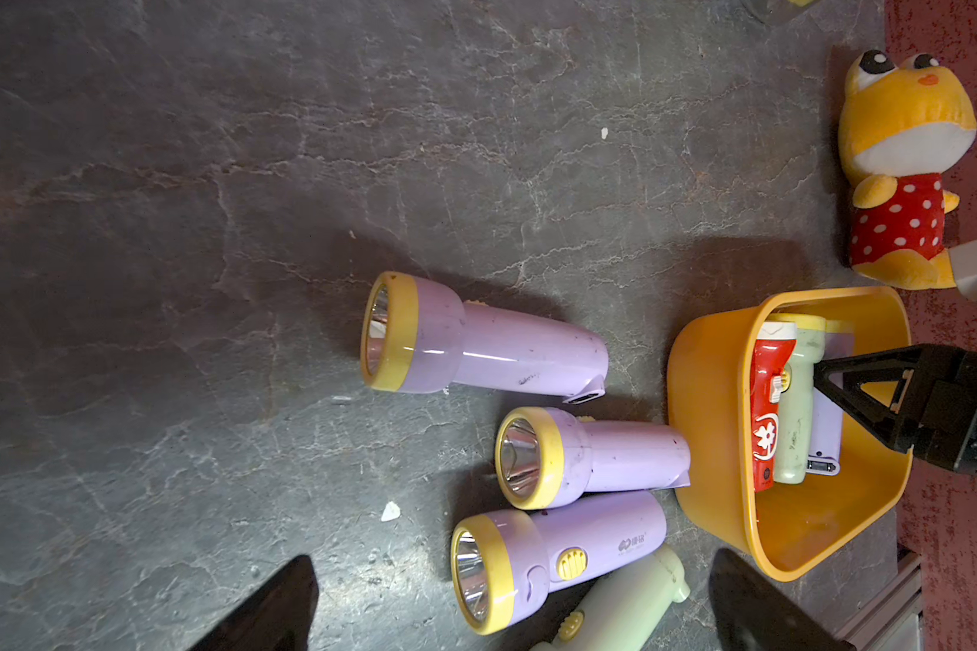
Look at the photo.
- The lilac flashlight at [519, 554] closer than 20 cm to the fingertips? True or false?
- true
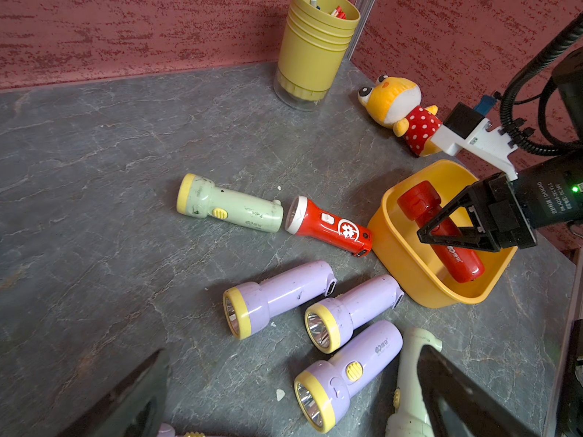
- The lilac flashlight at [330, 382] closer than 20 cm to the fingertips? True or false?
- true
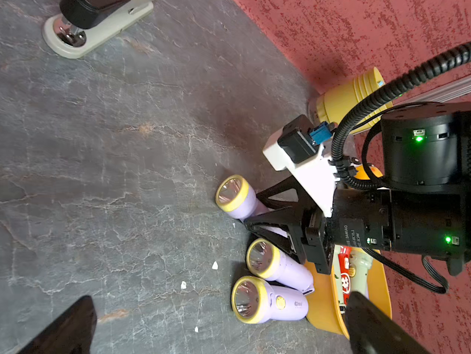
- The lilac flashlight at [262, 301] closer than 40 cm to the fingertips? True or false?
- true
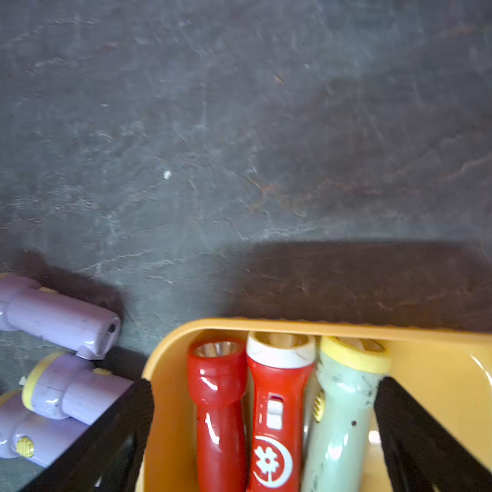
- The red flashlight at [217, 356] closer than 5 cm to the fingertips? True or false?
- false
